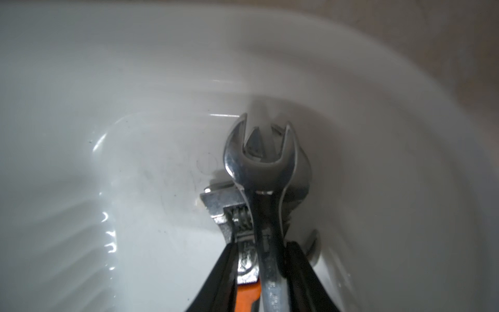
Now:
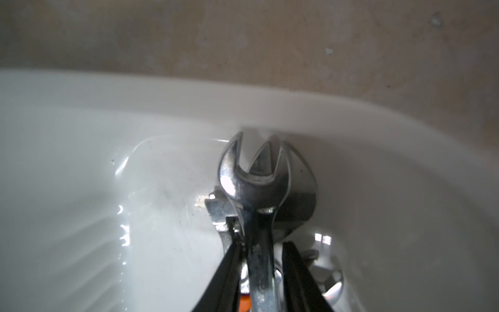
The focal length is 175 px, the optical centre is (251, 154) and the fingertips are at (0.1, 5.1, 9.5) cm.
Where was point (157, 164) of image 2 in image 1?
[135, 146]
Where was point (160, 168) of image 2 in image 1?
[138, 150]
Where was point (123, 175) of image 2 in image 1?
[101, 157]
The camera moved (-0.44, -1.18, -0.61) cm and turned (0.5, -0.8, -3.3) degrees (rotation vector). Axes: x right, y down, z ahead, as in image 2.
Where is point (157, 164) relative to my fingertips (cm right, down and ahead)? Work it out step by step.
Match in image 1: (135, 146)
Lens distortion: small
With the camera's turn undone = (135, 146) rotated by (-0.5, 0.8, 3.3) degrees = (139, 141)
Disparity in y = 141 − 164 = -23 px
Pixels from centre = 141 − 154 = -13 px
Depth = (focal length × move down − pixels from centre × move ahead) / disparity = (175 × (-1.18) − (-13) × (-0.61)) / (-23) = (-206.5 − 7.93) / (-23) = -214.43 / (-23) = 9.3 cm
Right of the camera = (x − centre x) × depth / focal length = (157 − 251) × 9.3 / 175 = -5.0 cm
Down from the camera = (y − centre y) × depth / focal length = (164 − 154) × 9.3 / 175 = 0.5 cm
From the fingertips = (right, down, depth) − fingertips = (-5.0, 0.5, 9.3) − (0.1, 5.1, 9.5) = (-5.1, -4.6, -0.2) cm
Would the fingertips close on that exact spot? no
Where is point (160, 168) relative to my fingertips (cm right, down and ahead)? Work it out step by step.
Match in image 1: (138, 150)
Lens distortion: small
With the camera's turn undone = (138, 150) rotated by (-0.5, 0.8, 3.3) degrees = (142, 145)
Disparity in y = 145 − 168 = -23 px
Pixels from centre = 145 − 154 = -9 px
Depth = (focal length × move down − pixels from centre × move ahead) / disparity = (175 × (-1.18) − (-9) × (-0.61)) / (-23) = (-206.5 − 5.49) / (-23) = -211.99 / (-23) = 9.2 cm
Right of the camera = (x − centre x) × depth / focal length = (160 − 251) × 9.2 / 175 = -4.8 cm
Down from the camera = (y − centre y) × depth / focal length = (168 − 154) × 9.2 / 175 = 0.7 cm
From the fingertips = (right, down, depth) − fingertips = (-4.8, 0.7, 9.2) − (0.1, 5.1, 9.5) = (-4.9, -4.4, -0.3) cm
Would the fingertips close on that exact spot? no
